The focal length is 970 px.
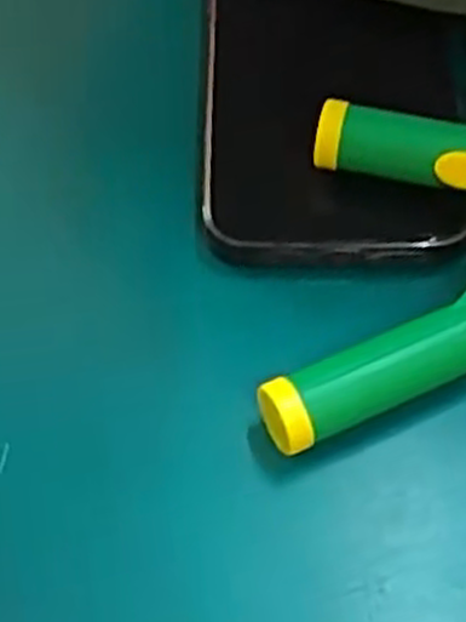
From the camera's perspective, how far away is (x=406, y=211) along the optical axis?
280 mm

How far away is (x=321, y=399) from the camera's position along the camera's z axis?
0.797ft

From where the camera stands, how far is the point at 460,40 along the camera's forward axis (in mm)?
321

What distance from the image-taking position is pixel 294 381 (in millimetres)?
245

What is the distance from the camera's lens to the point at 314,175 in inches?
11.34

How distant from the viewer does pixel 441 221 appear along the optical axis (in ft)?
0.911

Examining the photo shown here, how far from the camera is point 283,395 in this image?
24.3 centimetres

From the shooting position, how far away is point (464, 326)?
0.253 meters
